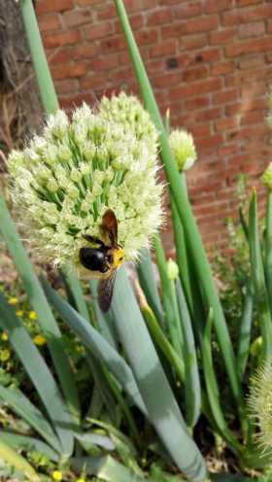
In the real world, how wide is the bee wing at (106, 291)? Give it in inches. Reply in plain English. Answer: Approximately 0.3 in.
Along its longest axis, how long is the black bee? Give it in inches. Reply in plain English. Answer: That's around 1.8 in.
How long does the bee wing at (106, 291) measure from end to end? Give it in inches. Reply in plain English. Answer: I'd guess 0.8 in.
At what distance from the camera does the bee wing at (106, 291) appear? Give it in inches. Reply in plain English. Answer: 12.3 in from the camera.
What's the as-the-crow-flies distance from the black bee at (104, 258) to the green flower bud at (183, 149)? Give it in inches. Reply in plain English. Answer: Best guess: 5.5 in.
